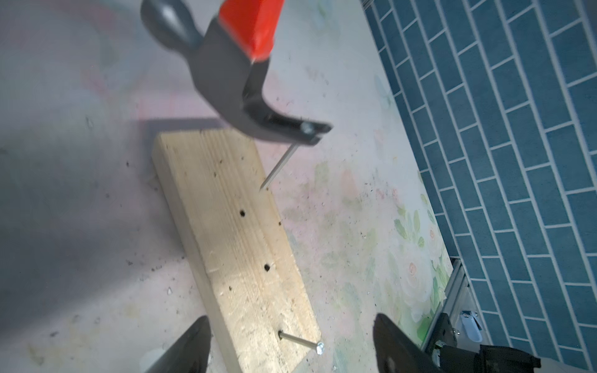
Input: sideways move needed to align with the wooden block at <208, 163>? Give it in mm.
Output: Left 66 millimeters.
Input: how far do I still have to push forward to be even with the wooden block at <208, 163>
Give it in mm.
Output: About 99 millimeters.
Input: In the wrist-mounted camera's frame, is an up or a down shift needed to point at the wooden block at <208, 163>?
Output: Up.
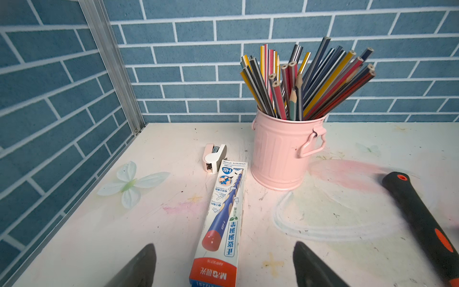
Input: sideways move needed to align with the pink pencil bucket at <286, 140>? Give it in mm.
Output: Right 78 millimeters.
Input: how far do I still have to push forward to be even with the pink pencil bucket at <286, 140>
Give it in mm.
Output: About 125 millimeters.
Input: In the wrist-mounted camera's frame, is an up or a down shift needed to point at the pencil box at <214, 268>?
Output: Down.
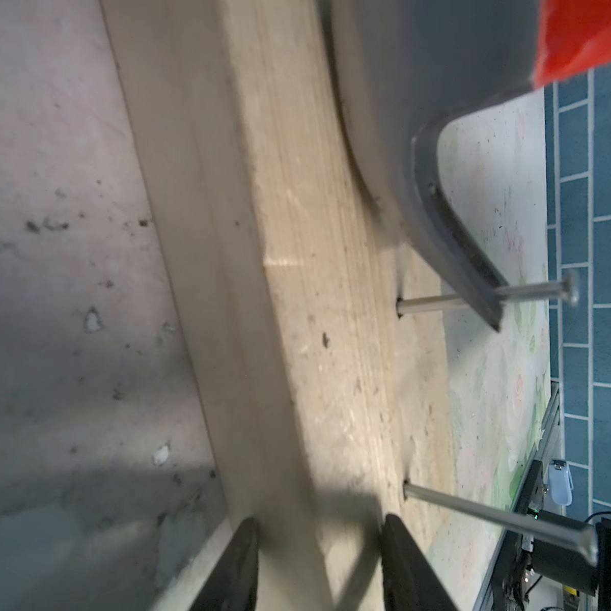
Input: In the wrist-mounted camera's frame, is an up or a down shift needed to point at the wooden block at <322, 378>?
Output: Up.
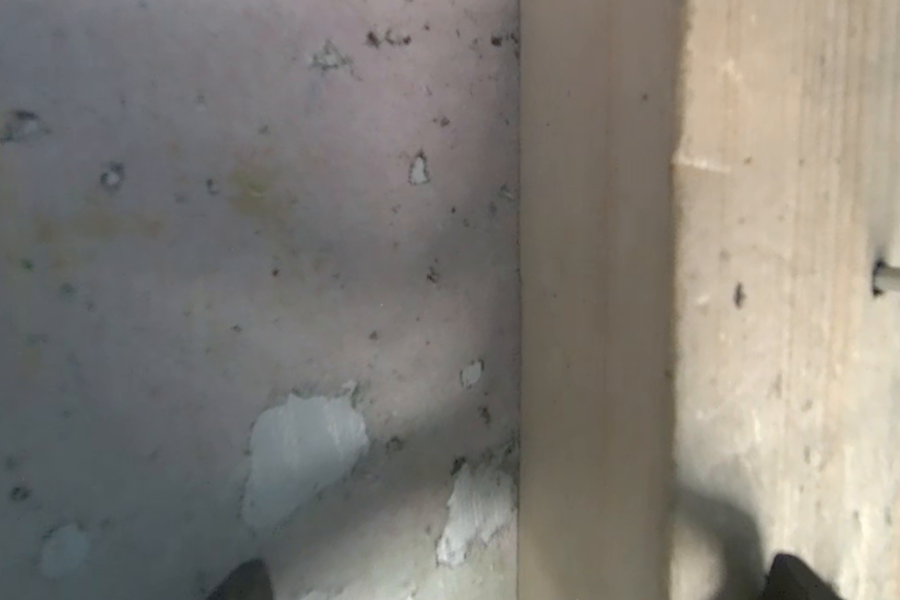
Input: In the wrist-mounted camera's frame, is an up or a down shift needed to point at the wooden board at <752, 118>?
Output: Up.
